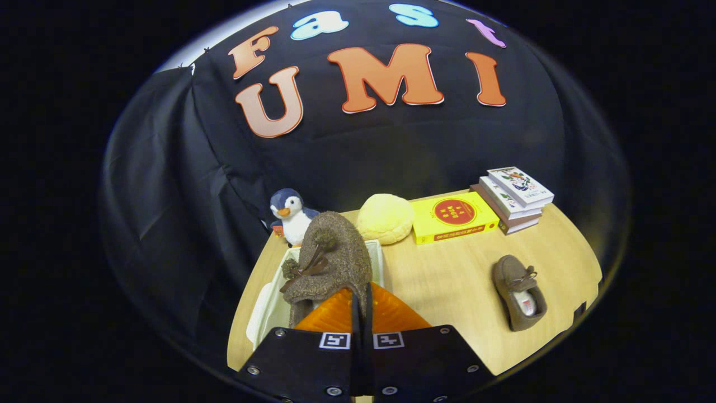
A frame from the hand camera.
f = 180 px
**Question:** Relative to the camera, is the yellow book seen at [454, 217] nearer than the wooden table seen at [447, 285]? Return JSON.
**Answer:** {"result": false}

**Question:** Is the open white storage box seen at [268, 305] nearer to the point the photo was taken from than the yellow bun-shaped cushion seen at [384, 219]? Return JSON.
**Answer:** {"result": true}

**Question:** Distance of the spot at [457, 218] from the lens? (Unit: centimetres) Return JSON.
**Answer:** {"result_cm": 49.0}

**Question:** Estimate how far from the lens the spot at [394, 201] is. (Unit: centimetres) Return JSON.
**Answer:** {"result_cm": 49.6}

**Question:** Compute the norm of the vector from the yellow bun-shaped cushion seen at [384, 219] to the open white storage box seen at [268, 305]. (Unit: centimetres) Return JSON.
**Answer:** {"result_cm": 34.7}

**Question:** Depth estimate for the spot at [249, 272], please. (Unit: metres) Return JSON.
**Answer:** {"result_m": 0.787}

